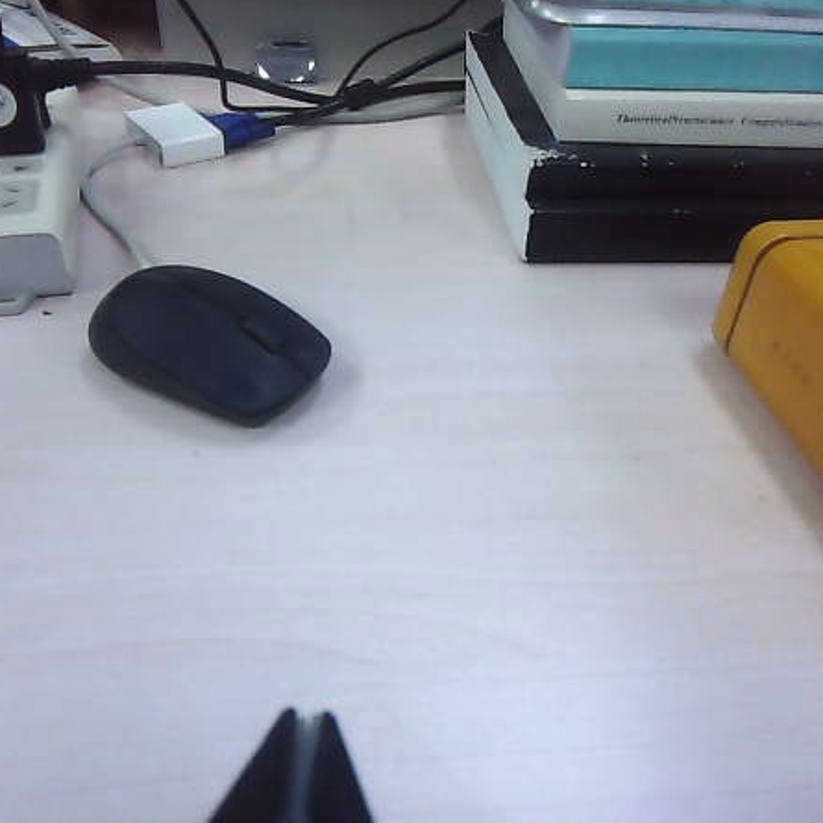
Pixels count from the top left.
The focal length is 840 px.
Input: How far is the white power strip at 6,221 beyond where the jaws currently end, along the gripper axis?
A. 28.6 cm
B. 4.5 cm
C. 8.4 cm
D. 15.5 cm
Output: A.
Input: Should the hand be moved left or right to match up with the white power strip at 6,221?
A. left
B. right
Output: A.
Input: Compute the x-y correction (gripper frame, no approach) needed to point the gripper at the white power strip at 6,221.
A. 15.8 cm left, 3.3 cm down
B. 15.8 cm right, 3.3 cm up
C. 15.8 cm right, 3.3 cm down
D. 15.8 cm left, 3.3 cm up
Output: A.
